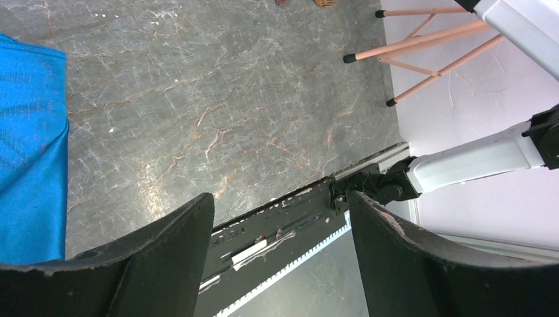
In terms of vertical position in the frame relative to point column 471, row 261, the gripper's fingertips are further up.
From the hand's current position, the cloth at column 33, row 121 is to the left.
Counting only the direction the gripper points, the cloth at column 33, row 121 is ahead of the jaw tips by 0.120 m.
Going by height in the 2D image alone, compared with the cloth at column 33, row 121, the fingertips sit lower.
